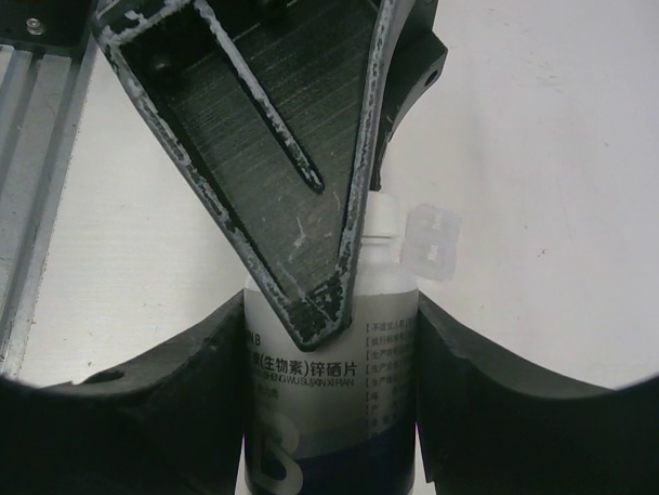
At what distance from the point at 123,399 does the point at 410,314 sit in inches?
3.09

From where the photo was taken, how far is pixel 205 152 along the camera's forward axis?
10.0cm

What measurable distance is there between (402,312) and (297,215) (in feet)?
0.127

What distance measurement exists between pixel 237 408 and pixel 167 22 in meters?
0.097

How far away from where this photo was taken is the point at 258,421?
112 mm

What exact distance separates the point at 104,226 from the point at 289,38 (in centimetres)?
26.6

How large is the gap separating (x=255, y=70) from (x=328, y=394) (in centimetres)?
8.0

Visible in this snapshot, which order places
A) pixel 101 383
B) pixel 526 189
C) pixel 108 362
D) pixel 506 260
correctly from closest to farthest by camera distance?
1. pixel 101 383
2. pixel 108 362
3. pixel 506 260
4. pixel 526 189

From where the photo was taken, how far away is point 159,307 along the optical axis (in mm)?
301

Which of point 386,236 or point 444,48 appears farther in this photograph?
point 444,48

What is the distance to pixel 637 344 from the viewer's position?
373 mm

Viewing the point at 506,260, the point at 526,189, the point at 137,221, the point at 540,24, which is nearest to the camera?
the point at 137,221

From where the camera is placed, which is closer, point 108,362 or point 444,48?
point 444,48

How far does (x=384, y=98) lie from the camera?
161 millimetres

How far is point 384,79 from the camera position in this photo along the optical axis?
9.7 cm

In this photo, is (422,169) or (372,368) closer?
(372,368)

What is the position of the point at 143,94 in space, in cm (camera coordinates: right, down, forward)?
(-4.0, -3.3, 9.1)

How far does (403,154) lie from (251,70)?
0.315 meters

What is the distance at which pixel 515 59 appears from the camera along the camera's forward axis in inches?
18.98

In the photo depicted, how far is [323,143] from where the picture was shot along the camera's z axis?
9.9 centimetres

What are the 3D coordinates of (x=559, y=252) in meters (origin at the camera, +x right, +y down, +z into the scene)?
(0.218, 0.005, 0.392)

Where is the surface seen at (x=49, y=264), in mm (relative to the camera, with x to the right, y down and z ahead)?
(-197, 12, 296)

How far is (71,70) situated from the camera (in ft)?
1.182
